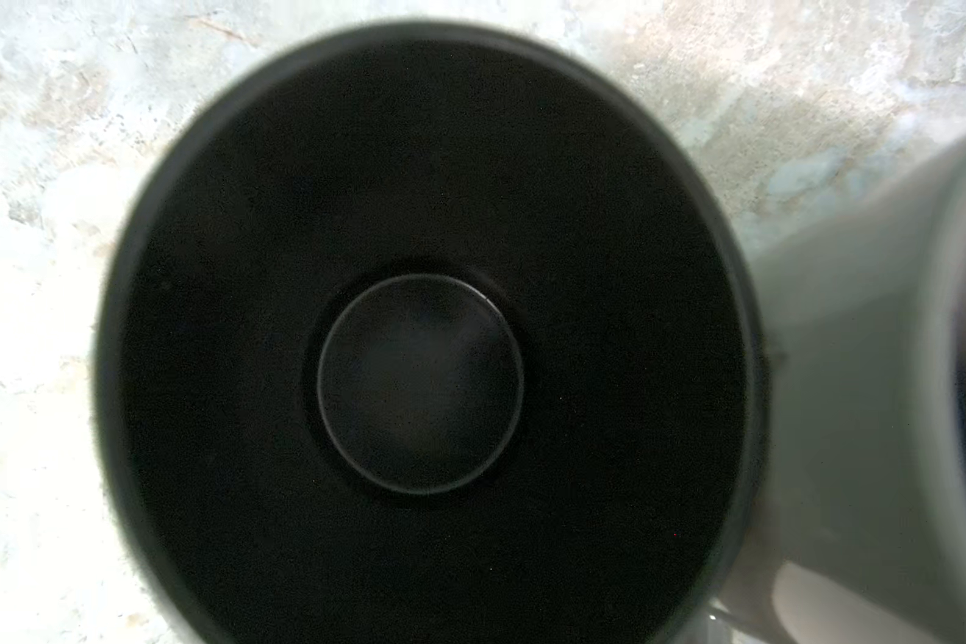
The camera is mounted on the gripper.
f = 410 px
* **lateral correction for the matte dark mug at (497, 593):** right
* **the matte dark mug at (497, 593) depth value (millimetres):** 84
* **vertical aim offset for the matte dark mug at (497, 593), gripper frame (millimetres; use signs: + is up):** 11
